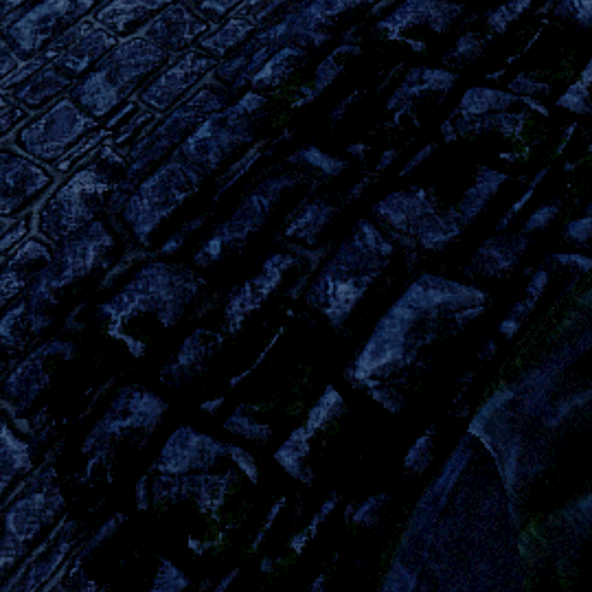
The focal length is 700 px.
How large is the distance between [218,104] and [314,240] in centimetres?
153

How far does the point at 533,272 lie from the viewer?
415 centimetres

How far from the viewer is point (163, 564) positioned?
3.47 m

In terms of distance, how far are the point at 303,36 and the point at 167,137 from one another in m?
1.30

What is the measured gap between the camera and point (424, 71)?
195 inches

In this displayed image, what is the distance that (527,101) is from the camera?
484 centimetres

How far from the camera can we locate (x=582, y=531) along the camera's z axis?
2.40 m

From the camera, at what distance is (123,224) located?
442cm

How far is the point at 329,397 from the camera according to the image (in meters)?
3.77

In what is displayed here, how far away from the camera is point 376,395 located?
12.4ft

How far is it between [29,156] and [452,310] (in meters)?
2.98

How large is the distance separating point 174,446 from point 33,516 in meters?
0.84

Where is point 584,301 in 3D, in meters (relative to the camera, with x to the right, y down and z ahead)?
(0.85, 0.01, 2.42)

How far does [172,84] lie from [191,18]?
2.53 feet

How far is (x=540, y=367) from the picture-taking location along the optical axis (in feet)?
8.44

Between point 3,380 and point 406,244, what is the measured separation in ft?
8.04

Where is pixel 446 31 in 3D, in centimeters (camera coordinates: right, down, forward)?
(99, -186, 523)

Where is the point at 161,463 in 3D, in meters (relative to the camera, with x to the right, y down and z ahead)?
(-0.73, 0.88, 3.65)
